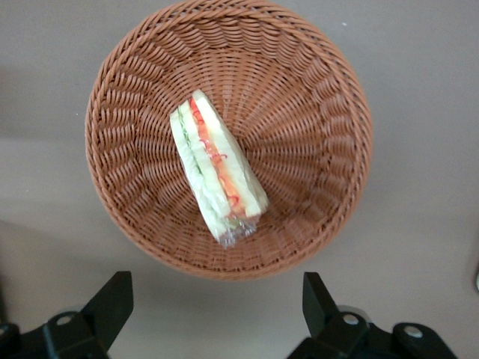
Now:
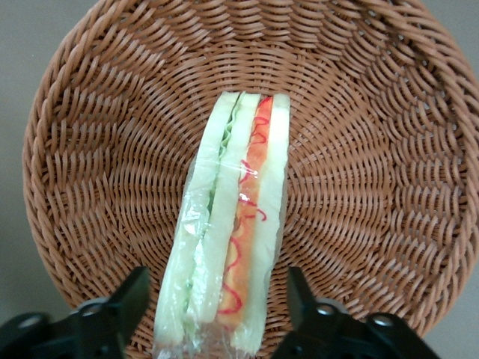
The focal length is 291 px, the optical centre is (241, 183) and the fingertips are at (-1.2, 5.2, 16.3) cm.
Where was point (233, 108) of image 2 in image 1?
[179, 119]
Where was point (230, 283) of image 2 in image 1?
[228, 194]
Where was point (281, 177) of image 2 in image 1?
[221, 132]
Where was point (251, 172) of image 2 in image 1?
[206, 141]
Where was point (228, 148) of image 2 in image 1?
[190, 139]
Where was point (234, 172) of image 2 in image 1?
[199, 148]
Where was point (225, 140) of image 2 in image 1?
[186, 136]
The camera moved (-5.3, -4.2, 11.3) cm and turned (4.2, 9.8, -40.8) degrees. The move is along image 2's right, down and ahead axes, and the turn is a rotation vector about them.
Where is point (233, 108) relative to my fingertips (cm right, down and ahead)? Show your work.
Same point in image 1: (179, 119)
Lens distortion: small
With the camera's turn undone = (179, 119) rotated by (-4.2, -9.8, 40.8) degrees = (182, 95)
Disparity in x = 182 - 233 = -51 px
Pixels from centre = 182 - 241 = -59 px
Depth = (focal length × move right - pixels from centre × move ahead) / disparity = (291 × (-5.3) - (-59) × 11.3) / (-51) = (-1542.3 - (-666.7)) / (-51) = -875.6 / (-51) = 17.2 cm
Right of the camera = (x - centre x) × depth / focal length = (233 - 241) × 17.2 / 291 = -0.5 cm
Down from the camera = (y - centre y) × depth / focal length = (108 - 183) × 17.2 / 291 = -4.4 cm
Offset = (right, down, depth) - fingertips = (-0.5, -4.4, 17.2) - (-1.2, 5.2, 16.3) = (0.7, -9.6, 0.9) cm
Would the fingertips close on that exact spot? no
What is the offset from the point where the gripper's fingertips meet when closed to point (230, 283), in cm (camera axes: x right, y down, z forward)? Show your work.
Same point in image 1: (228, 194)
Lens distortion: small
With the camera's turn undone = (228, 194) rotated by (-4.2, -9.8, 40.8) degrees = (170, 185)
Disparity in y = 185 - 283 = -98 px
Pixels from centre = 185 - 183 = 2 px
Depth = (focal length × move down - pixels from centre × move ahead) / disparity = (291 × (-4.2) - 2 × 11.3) / (-98) = (-1222.2 - 22.6) / (-98) = -1244.8 / (-98) = 12.7 cm
Right of the camera = (x - centre x) × depth / focal length = (230 - 241) × 12.7 / 291 = -0.5 cm
Down from the camera = (y - centre y) × depth / focal length = (283 - 183) × 12.7 / 291 = 4.4 cm
Offset = (right, down, depth) - fingertips = (-0.5, 4.4, 12.7) - (-1.2, 5.2, 16.3) = (0.7, -0.8, -3.6) cm
Would the fingertips close on that exact spot? maybe
